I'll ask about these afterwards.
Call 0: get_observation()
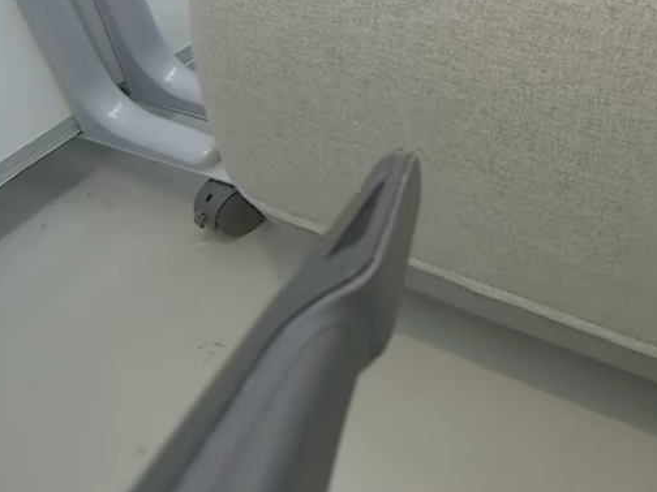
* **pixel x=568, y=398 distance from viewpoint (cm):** 45
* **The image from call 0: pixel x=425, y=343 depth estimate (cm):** 52
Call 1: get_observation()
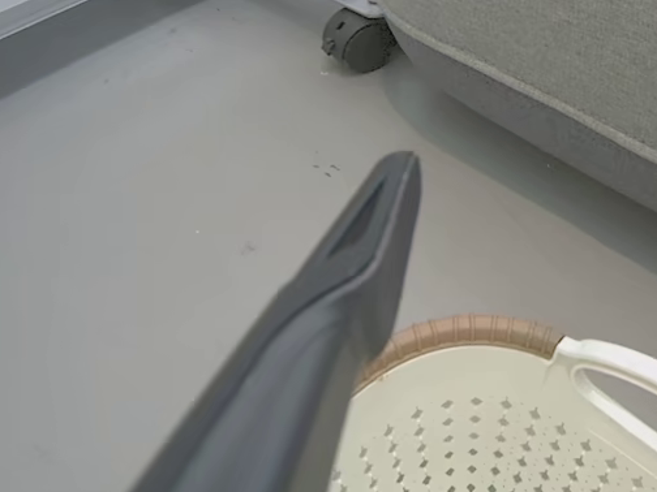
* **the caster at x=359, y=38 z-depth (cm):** 54
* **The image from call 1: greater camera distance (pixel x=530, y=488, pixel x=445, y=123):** pixel x=445, y=123
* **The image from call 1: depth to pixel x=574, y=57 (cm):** 33
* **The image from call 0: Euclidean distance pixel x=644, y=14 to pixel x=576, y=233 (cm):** 12
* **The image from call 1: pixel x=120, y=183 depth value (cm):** 51
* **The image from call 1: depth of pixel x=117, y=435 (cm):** 39
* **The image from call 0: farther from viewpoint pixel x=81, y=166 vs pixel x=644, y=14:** pixel x=81, y=166
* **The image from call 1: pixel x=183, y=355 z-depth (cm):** 42
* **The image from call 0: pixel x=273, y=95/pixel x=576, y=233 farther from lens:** pixel x=273, y=95
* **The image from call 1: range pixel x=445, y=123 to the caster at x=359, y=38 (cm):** 10
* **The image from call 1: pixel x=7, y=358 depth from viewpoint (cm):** 43
